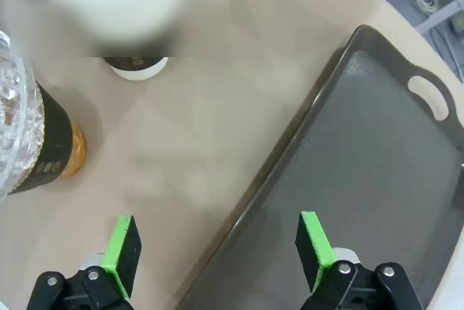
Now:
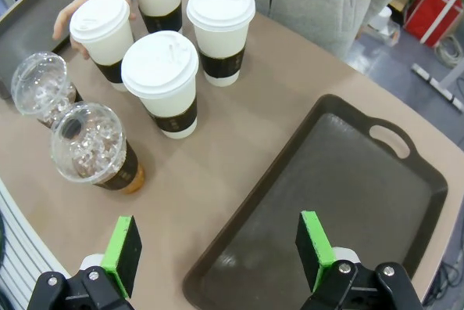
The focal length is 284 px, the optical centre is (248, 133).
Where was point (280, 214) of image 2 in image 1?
[303, 199]
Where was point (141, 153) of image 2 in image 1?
[78, 108]
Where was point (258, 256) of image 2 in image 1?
[273, 263]
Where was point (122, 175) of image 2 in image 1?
[43, 170]
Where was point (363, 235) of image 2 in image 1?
[399, 219]
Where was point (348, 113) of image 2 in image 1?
[386, 54]
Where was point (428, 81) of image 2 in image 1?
hidden
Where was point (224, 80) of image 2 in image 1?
out of view
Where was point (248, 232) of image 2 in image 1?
[259, 231]
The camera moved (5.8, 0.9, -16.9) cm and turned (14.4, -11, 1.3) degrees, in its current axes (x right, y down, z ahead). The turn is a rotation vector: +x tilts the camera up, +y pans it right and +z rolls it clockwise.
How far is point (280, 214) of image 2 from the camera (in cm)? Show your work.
In image 1: (303, 199)
Lens distortion: small
Without the rotation = (303, 199) rotated by (-14.4, 11, -1.3) degrees = (374, 286)
Disparity in x = 374 − 280 = 94 px
Pixels from centre = 374 − 248 = 126 px
Depth = (focal length × move right − pixels from centre × move ahead) ÷ disparity = (284 × 5.8 − 126 × (-16.9)) ÷ 94 = (1647.2 − (-2129.4)) ÷ 94 = 3776.6 ÷ 94 = 40.2 cm
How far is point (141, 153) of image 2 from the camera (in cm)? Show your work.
In image 1: (78, 108)
Lens distortion: too large to triangulate
Depth ≈ 42.2 cm
